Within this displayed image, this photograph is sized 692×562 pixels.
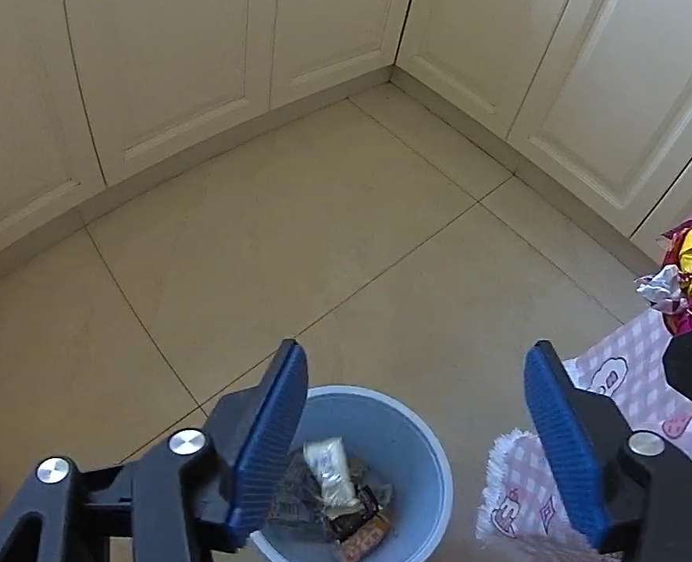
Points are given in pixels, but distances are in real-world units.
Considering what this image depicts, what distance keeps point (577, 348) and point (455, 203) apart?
445 millimetres

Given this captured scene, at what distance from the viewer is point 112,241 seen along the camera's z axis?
0.937 metres

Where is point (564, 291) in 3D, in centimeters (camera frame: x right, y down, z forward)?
(48.9, 3.1, 101.1)

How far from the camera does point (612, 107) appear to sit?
0.873m

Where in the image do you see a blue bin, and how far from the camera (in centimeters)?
(433, 475), 54.7 centimeters

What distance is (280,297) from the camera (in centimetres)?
93.0

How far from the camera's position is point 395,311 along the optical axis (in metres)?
0.942

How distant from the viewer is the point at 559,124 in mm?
1002

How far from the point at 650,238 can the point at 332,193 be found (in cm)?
76.0

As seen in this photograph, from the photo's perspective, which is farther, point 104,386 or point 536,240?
point 536,240

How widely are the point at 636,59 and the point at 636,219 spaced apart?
0.384 m

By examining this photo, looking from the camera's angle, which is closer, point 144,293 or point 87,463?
point 87,463

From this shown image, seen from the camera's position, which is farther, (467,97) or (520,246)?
(467,97)

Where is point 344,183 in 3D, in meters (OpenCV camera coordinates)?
(-0.004, -0.224, 1.106)

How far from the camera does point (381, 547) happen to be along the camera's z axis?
2.123 feet

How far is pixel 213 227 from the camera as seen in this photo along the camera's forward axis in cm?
99.4

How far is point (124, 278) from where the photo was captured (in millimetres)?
897

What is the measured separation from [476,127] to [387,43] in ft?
1.108
